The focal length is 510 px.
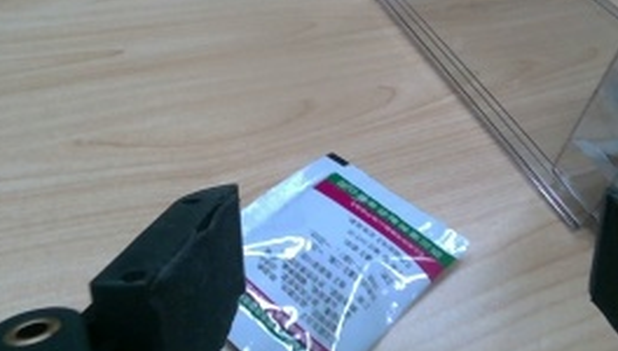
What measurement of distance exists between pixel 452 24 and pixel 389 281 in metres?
0.13

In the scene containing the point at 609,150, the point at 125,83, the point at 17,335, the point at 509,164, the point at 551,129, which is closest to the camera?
the point at 17,335

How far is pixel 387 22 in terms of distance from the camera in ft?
0.94

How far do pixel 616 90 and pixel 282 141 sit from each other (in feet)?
0.42

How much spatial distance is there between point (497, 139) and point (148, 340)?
0.626 ft

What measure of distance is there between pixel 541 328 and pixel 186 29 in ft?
0.71

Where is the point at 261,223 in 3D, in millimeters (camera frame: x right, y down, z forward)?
(-17, 17, 187)

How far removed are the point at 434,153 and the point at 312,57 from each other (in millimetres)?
83

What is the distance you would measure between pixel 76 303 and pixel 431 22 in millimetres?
197

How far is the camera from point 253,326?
159mm

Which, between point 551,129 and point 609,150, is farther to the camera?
point 551,129

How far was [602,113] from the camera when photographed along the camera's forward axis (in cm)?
16.4

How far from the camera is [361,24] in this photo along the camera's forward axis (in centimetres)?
28.2

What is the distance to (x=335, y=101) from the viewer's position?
0.24 meters

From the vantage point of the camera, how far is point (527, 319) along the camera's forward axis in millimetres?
167

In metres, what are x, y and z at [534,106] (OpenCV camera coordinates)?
(0.091, -0.028, 0.195)

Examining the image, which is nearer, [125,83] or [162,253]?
[162,253]

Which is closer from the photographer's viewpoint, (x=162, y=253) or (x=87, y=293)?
(x=162, y=253)

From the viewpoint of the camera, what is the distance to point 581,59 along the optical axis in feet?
0.55

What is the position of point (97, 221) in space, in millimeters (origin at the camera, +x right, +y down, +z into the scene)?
(-74, 16, 187)

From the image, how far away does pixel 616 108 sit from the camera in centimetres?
15.9

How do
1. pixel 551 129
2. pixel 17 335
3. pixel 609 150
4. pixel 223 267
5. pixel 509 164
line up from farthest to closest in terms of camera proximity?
pixel 509 164 → pixel 551 129 → pixel 609 150 → pixel 223 267 → pixel 17 335

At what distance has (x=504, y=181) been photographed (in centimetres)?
20.9
